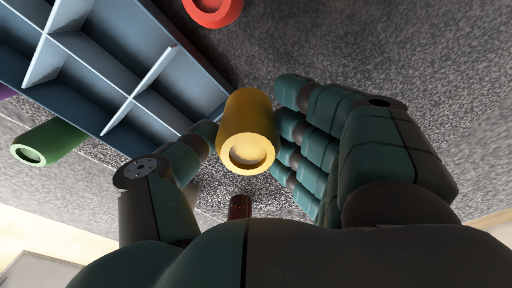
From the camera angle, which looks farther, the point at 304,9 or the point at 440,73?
the point at 440,73

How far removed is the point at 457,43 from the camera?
25.6 cm

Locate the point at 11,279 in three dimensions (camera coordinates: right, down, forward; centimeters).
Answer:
(-289.0, 160.2, 213.0)

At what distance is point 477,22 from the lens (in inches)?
9.50

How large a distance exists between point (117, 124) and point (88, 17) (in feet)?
0.514

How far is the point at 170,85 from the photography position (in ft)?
0.935

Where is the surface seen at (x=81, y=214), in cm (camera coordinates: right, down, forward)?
(-175.6, 71.0, 181.4)

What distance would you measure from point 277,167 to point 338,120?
9.3cm

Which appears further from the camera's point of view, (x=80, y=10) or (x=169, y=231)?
(x=80, y=10)

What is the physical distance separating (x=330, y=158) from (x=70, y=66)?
0.379 m

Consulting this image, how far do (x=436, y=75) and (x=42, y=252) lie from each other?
4.047 meters

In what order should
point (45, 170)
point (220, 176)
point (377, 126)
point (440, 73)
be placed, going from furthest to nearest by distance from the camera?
1. point (45, 170)
2. point (220, 176)
3. point (440, 73)
4. point (377, 126)

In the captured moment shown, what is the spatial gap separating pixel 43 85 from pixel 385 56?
0.500 meters

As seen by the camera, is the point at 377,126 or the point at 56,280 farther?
the point at 56,280

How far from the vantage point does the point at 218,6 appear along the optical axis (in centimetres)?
16.9

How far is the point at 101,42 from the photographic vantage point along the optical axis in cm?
25.0

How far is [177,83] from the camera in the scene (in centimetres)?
28.3

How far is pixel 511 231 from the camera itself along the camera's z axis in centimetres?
189.8

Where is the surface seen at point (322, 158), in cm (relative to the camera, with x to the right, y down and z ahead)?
(4.5, 1.0, 12.1)

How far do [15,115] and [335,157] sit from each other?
20.77 inches

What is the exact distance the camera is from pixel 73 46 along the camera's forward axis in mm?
220

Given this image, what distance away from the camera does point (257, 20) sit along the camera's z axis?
0.787 feet

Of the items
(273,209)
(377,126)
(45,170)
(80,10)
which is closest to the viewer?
(377,126)
